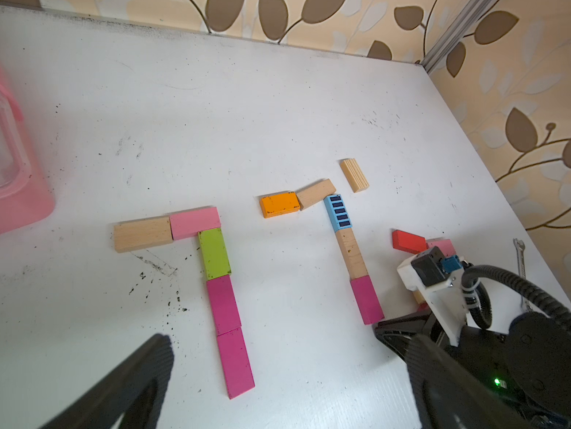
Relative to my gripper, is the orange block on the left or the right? left
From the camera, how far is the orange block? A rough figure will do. 15 inches
